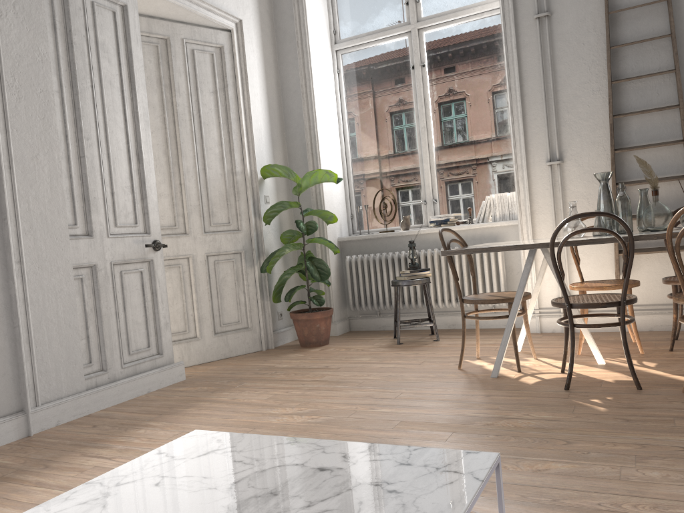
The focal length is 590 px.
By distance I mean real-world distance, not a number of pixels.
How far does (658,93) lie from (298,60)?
3105mm

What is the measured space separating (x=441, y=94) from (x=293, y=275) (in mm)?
2232

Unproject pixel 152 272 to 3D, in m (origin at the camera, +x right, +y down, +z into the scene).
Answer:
(-1.33, 0.07, 4.16)

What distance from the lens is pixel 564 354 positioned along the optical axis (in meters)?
3.46

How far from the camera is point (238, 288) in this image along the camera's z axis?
5.14 metres

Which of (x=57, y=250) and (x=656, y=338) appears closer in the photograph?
(x=57, y=250)

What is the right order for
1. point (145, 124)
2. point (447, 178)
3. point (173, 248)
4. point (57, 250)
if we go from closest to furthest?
point (57, 250) → point (145, 124) → point (173, 248) → point (447, 178)

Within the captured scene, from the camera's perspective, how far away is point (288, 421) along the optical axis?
119 inches

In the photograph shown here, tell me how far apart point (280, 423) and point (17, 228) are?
5.87ft

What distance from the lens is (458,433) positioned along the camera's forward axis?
2.60 metres

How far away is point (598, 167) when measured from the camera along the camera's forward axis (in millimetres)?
4577

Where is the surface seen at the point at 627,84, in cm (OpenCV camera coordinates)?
(214, -133, 445)

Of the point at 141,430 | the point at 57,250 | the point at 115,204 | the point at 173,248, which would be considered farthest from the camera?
the point at 173,248

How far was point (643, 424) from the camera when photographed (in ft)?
8.18

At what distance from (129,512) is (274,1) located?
5522 mm

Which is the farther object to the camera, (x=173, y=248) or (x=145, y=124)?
(x=173, y=248)

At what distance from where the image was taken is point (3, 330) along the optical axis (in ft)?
10.3

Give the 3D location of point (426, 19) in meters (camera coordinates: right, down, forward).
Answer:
(0.80, -2.29, 5.60)

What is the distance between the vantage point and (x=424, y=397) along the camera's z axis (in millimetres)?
3224

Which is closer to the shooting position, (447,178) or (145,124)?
(145,124)

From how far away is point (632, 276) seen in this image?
452cm

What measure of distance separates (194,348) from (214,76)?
230 centimetres

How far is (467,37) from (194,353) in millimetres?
3726
